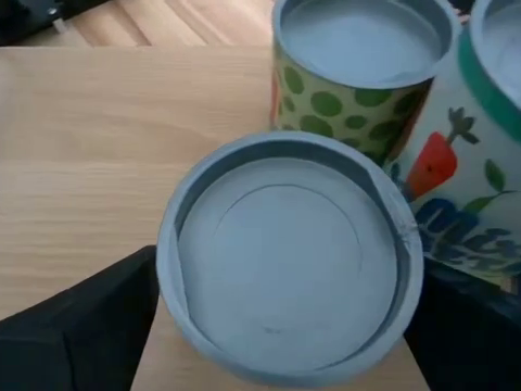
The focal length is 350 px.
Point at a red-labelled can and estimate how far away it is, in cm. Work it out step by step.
Pixel: (290, 261)
Edge pixels: (156, 259), (423, 259)
Size in the image = 423 - 156 = 267 px
Real size ≈ 6.4 cm
Depth = focal length * real size / size in the image = 350 * 6.4 / 267 = 8.4 cm
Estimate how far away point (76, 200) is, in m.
0.160
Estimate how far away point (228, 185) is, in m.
0.098
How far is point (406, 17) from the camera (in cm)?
13.5
